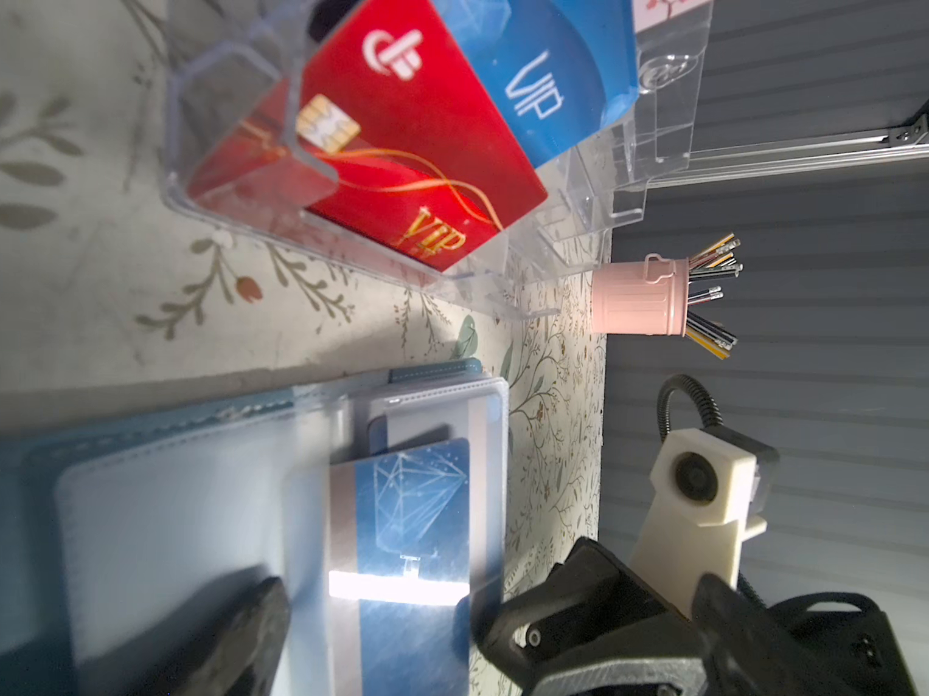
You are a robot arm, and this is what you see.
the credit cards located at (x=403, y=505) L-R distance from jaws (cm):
left: 2
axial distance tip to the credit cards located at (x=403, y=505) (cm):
3
